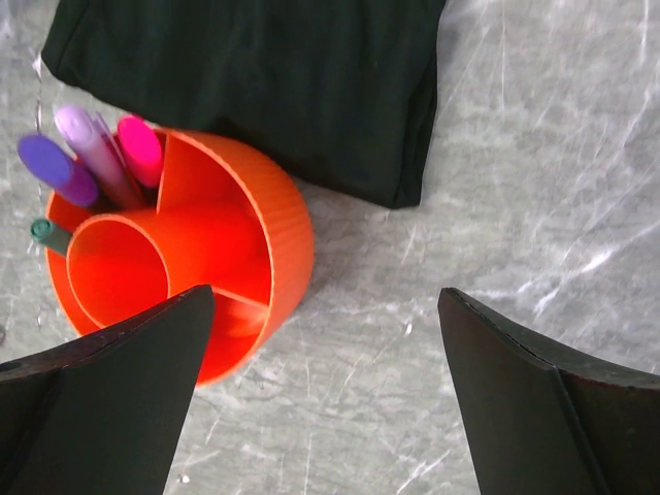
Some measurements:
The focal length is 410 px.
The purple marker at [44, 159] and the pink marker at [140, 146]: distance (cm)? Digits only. 3.9
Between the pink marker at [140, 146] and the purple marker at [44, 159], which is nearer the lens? purple marker
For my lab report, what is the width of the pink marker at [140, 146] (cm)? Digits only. 1.9
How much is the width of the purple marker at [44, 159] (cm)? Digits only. 1.4
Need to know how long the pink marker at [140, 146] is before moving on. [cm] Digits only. 3.9
